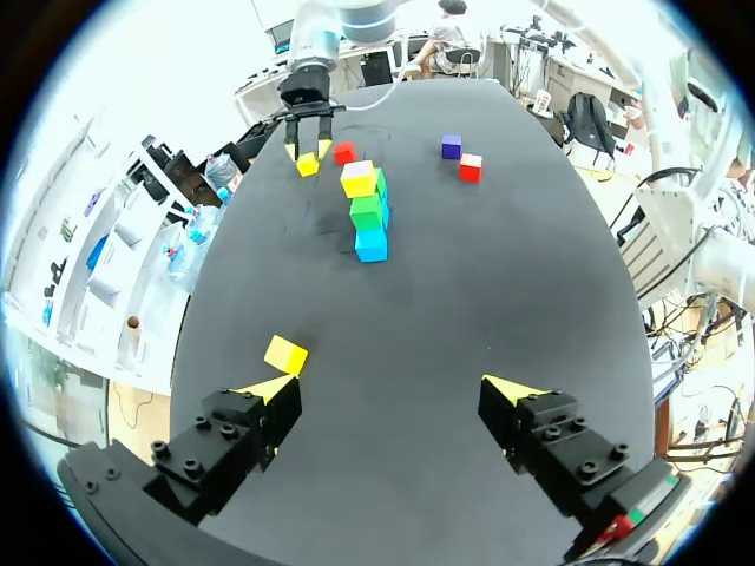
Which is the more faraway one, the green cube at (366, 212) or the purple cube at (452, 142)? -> The purple cube.
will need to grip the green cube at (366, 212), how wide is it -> 34 mm.
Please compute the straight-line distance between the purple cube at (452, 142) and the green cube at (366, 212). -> 213 mm.
